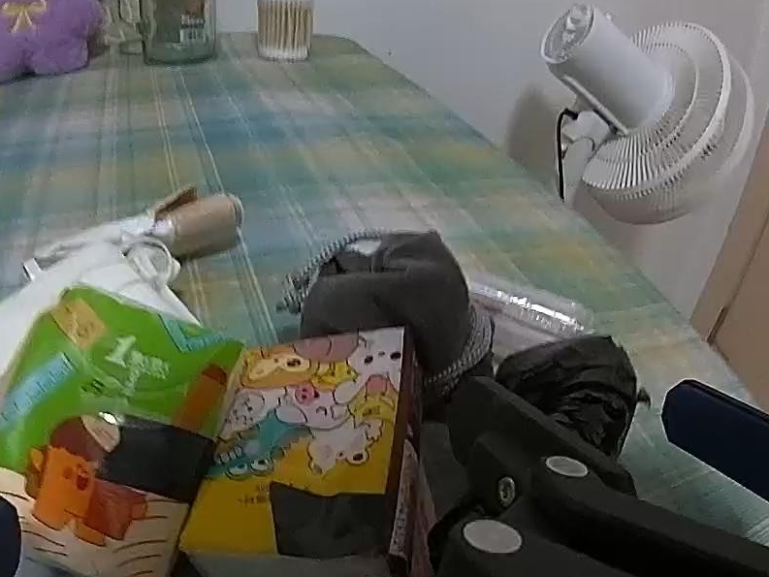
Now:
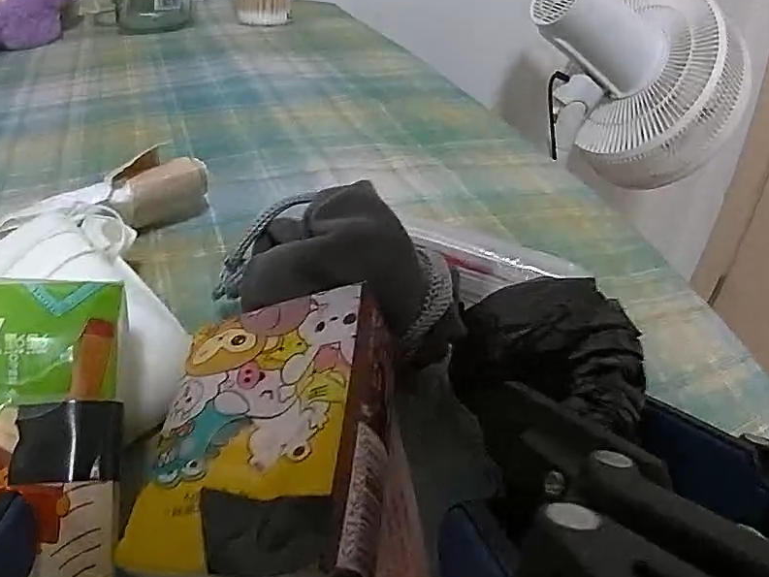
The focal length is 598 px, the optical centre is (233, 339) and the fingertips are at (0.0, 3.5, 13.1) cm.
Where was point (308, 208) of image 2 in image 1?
[380, 246]
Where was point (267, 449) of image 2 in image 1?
[325, 455]
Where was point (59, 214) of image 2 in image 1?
[108, 244]
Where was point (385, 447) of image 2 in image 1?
[418, 462]
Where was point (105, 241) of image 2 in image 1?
[153, 271]
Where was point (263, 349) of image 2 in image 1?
[316, 373]
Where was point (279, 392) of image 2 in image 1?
[332, 410]
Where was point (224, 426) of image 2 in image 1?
[286, 432]
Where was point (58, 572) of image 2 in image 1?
[117, 570]
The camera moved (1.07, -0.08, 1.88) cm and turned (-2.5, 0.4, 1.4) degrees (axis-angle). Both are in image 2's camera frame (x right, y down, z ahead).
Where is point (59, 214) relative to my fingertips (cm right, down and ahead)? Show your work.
Match in image 1: (108, 244)
Lens distortion: too large to triangulate
Depth ≈ 20.6 cm
Right of the camera ≈ -6.3 cm
Down from the camera ≈ -4.5 cm
Offset = (right, down, depth) - fingertips = (-6.3, -4.5, 20.6) - (0.0, 3.5, 13.1) = (-6.3, -8.0, 7.5) cm
If I closed now, would that point be between the fingertips? no
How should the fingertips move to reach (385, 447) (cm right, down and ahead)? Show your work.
Match in image 1: (418, 462)
Lens distortion: too large to triangulate
Depth ≈ 12.5 cm
Right of the camera = (x - centre x) · depth / focal length = (385 - 233) · 12.5 / 598 = 3.2 cm
Down from the camera = (y - centre y) · depth / focal length = (447 - 339) · 12.5 / 598 = 2.3 cm
Offset = (right, down, depth) - fingertips = (3.2, 2.3, 12.5) - (0.0, 3.5, 13.1) = (3.2, -1.2, -0.6) cm
If I closed now, would that point be between the fingertips? maybe
